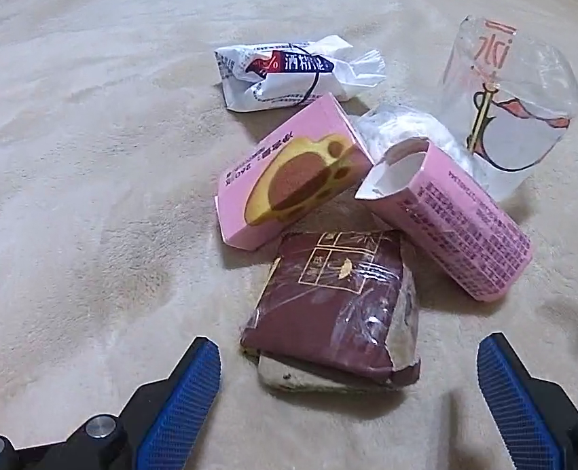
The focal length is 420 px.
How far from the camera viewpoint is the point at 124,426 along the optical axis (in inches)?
3.18

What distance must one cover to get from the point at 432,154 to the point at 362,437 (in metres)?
0.093

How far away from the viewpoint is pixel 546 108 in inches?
5.59

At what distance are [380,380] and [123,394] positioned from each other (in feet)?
0.265

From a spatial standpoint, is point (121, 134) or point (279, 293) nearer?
point (279, 293)

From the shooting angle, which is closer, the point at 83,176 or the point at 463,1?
the point at 83,176

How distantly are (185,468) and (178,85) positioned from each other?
0.202 m

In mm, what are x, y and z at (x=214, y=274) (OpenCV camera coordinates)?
(-29, 15, 160)

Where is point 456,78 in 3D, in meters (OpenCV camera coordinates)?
(0.071, -0.069, 0.163)

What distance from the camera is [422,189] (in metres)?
0.120

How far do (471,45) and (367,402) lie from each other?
0.159 metres

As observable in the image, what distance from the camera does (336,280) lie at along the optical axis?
133 millimetres

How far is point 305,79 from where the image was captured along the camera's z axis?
20.4 cm

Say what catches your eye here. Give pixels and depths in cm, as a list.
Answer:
- brown wrapper (333, 317): 12.5 cm

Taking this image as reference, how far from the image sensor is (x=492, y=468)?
0.111 meters

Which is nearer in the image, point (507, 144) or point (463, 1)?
point (507, 144)

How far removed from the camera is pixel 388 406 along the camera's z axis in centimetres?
12.8

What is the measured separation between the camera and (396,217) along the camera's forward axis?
13.2 cm
